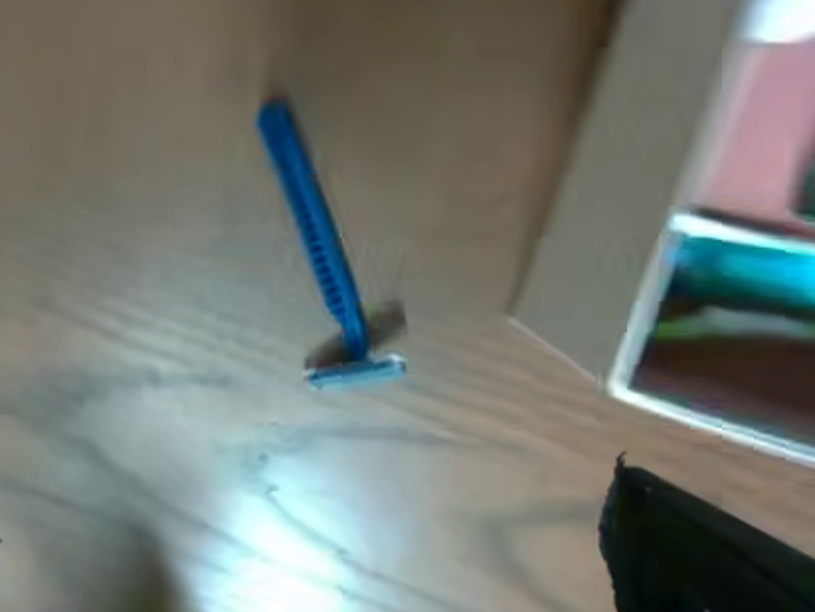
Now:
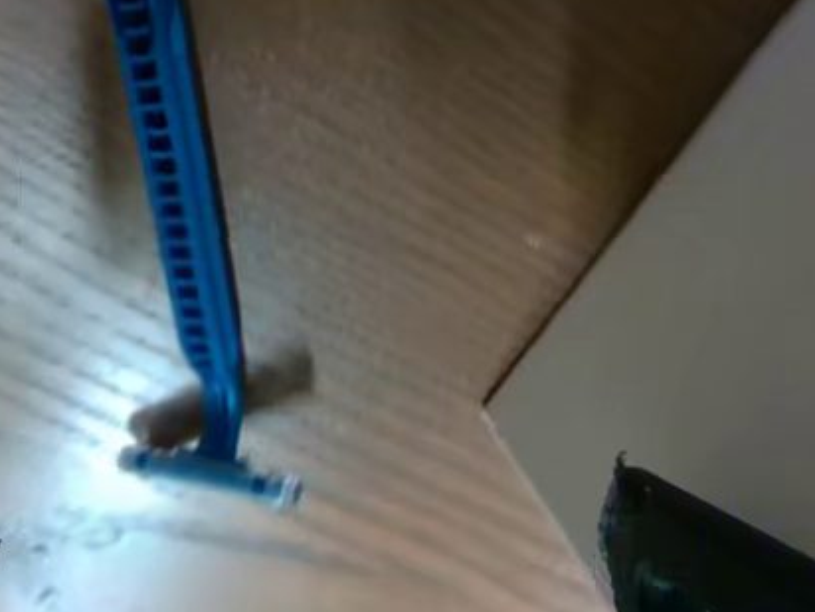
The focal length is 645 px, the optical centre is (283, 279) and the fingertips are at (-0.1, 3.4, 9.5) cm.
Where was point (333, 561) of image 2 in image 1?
[444, 441]
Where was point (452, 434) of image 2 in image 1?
[497, 338]
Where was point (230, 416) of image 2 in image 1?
[360, 340]
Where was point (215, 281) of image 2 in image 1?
[337, 260]
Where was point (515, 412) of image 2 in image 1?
[537, 306]
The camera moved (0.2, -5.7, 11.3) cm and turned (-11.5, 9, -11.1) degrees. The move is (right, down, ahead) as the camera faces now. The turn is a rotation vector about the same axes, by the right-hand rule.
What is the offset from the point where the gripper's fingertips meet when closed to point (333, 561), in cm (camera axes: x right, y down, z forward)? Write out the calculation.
Same point in image 1: (444, 441)
Lens distortion: small
Without the rotation = (444, 441) rotated by (11.5, -9, 11.1) degrees = (317, 323)
Disparity in y = 323 - 561 = -238 px
Pixels from centre = 323 - 279 = 44 px
Depth = (focal length * move down - pixels from centre * move ahead) / disparity = (645 * (-5.7) - 44 * 11.3) / (-238) = (-3676.5 - 497.2) / (-238) = -4173.7 / (-238) = 17.5 cm
Right of the camera = (x - centre x) * depth / focal length = (333 - 283) * 17.5 / 645 = 1.4 cm
Down from the camera = (y - centre y) * depth / focal length = (561 - 279) * 17.5 / 645 = 7.7 cm
Offset = (right, down, depth) - fingertips = (1.4, 7.7, 17.5) - (-0.1, 3.4, 9.5) = (1.5, 4.3, 8.0) cm
Would the fingertips close on that exact spot? no
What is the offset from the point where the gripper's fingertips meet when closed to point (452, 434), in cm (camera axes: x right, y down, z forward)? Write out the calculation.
Same point in image 1: (497, 338)
Lens distortion: small
Without the rotation = (497, 338) rotated by (11.5, -9, 11.1) degrees = (387, 238)
Disparity in y = 238 - 434 = -196 px
Pixels from centre = 238 - 279 = -41 px
Depth = (focal length * move down - pixels from centre * move ahead) / disparity = (645 * (-5.7) - (-41) * 11.3) / (-196) = (-3676.5 - (-463.3)) / (-196) = -3213.2 / (-196) = 16.4 cm
Right of the camera = (x - centre x) * depth / focal length = (452 - 283) * 16.4 / 645 = 4.3 cm
Down from the camera = (y - centre y) * depth / focal length = (434 - 279) * 16.4 / 645 = 3.9 cm
Offset = (right, down, depth) - fingertips = (4.3, 3.9, 16.4) - (-0.1, 3.4, 9.5) = (4.4, 0.5, 6.9) cm
Would the fingertips close on that exact spot? no
